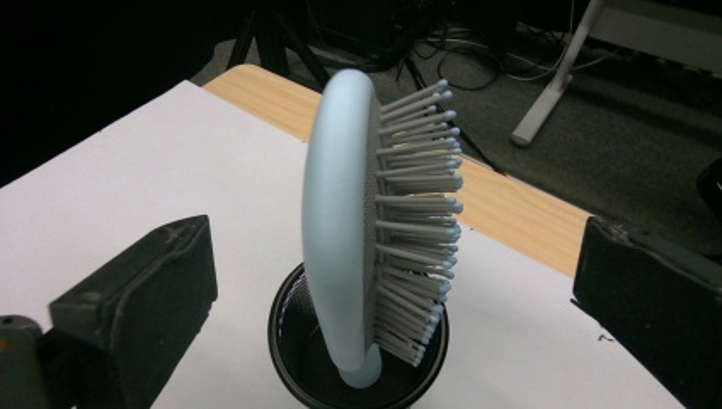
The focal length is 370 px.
The distance between the lens and the hairbrush near 341,224 is 76 millimeters.
The photo places the spot at pixel 676,300 at a depth of 65 millimeters.
Seen from the camera, the spot at pixel 525,128 lies further off than the spot at pixel 680,290 by about 1250 millimeters.
